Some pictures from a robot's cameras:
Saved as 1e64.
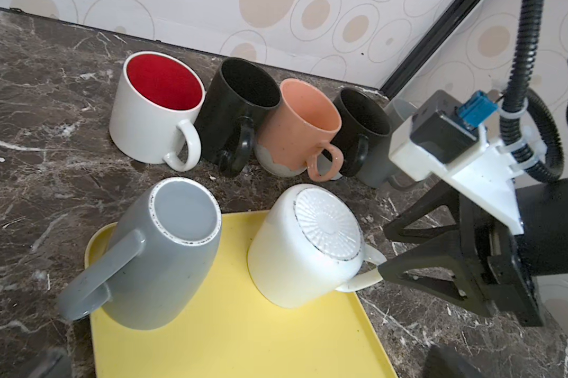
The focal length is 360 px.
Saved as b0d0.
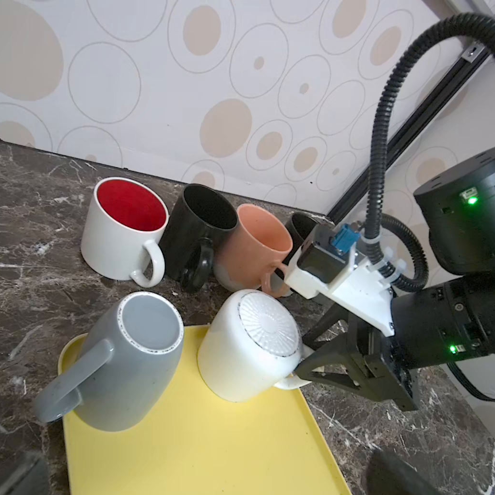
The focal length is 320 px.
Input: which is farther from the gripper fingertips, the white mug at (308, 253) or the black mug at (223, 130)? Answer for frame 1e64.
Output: The black mug.
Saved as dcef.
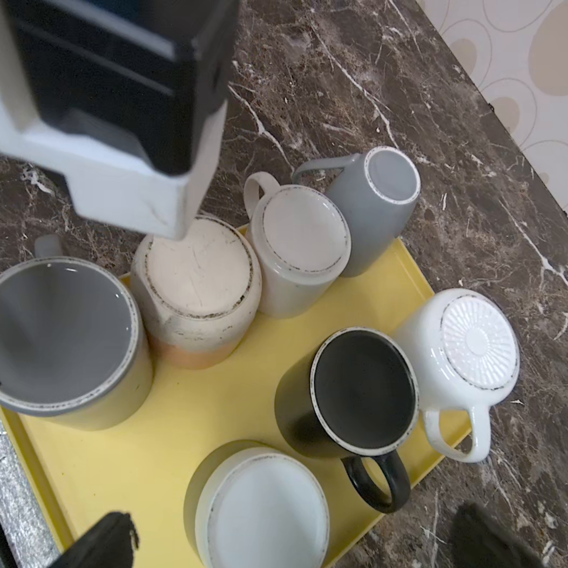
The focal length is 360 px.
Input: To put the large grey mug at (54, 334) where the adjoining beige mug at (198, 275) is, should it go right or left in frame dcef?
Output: Right.
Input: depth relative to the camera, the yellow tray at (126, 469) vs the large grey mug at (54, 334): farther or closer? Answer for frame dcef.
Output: Farther.
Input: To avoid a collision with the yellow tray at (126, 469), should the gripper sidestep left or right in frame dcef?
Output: Right.
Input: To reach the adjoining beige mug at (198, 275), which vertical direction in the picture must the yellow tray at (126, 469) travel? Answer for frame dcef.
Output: Up.
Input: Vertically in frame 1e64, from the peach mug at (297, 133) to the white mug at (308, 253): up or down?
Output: Down.
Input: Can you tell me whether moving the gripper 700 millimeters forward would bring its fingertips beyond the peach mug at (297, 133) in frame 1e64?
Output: Yep.
